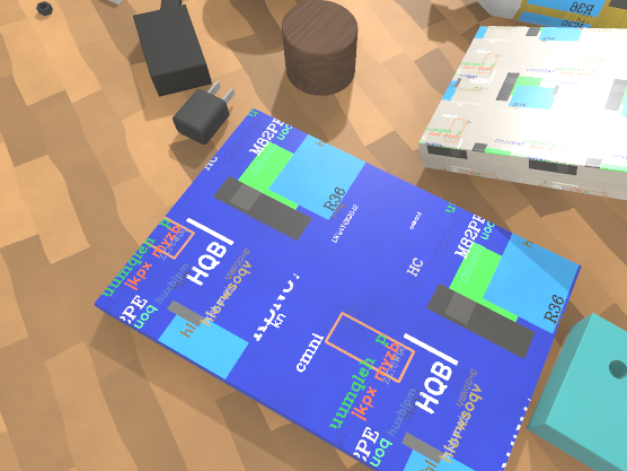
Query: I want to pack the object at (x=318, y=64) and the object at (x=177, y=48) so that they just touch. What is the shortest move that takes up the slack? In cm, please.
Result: 5.7 cm.
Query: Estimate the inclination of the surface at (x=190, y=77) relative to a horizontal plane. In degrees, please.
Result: 90 deg.
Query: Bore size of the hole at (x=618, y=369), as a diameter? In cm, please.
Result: 1.1 cm.
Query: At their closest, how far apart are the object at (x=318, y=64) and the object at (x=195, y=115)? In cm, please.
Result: 4.4 cm.
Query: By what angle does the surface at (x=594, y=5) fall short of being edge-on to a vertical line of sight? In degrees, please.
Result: 14 deg.
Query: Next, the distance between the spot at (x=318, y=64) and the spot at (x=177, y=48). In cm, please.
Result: 10.7 cm.
